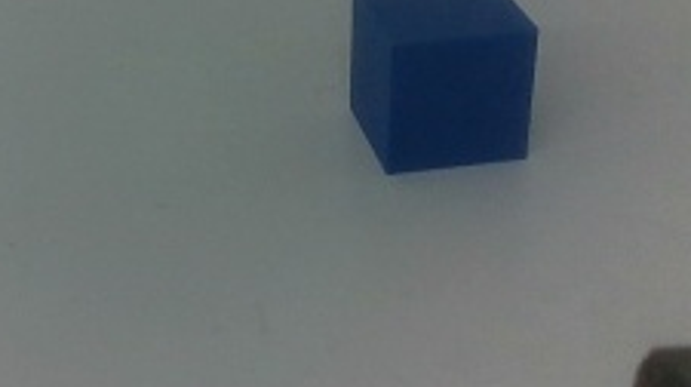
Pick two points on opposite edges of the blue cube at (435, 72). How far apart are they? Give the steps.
Physical span ≈ 6.4 cm
Endpoints: (351, 82), (535, 62)
Span in pixels = √((535 − 351)² + (82 − 62)²) = 185 px
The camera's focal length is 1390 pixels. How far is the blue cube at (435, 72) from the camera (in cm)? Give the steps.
Depth = focal length × physical span / span in pixels = 1390 × 6.4 / 185 = 48.1 cm
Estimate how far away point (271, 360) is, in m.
0.392
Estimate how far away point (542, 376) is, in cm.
38.1
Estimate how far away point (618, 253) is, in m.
0.429
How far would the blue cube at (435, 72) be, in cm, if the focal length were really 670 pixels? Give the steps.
Depth = focal length × physical span / span in pixels = 670 × 6.4 / 185 = 23.2 cm
